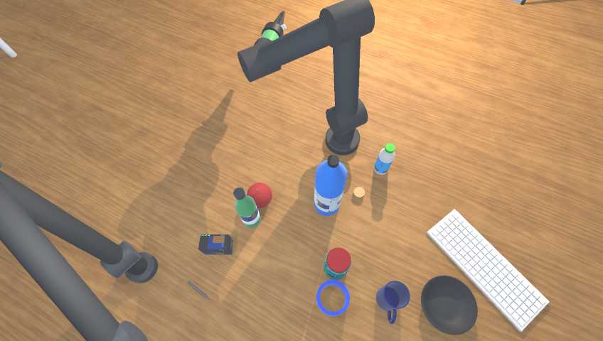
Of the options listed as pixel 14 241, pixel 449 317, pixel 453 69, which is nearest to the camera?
pixel 14 241

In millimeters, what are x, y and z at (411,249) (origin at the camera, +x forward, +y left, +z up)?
(1030, -348, -251)

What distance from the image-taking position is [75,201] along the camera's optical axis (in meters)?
1.124

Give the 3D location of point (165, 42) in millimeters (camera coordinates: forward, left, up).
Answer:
(1469, 615, 580)

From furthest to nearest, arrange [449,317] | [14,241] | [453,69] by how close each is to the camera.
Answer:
[453,69] > [449,317] > [14,241]

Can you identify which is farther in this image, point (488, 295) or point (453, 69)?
point (453, 69)

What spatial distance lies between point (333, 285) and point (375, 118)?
643 mm

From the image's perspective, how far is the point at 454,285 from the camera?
0.961 metres

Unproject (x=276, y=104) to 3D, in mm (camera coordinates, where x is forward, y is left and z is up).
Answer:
(1299, 101, 263)

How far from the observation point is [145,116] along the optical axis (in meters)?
1.284

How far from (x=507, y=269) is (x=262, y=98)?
1.035 metres

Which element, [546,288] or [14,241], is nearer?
[14,241]

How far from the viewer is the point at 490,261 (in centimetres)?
99.7

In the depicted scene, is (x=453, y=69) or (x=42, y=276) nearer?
(x=42, y=276)

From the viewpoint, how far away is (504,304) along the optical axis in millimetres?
938

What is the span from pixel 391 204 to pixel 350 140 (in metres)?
0.264

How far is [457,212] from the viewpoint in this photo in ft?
3.509

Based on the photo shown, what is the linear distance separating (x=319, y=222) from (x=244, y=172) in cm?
32.5

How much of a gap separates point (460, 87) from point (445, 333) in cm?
92.9

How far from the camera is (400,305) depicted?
91.0 centimetres

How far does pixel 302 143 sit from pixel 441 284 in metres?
0.654

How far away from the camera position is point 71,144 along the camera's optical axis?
123.0 cm

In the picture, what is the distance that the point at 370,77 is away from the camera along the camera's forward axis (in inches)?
53.39
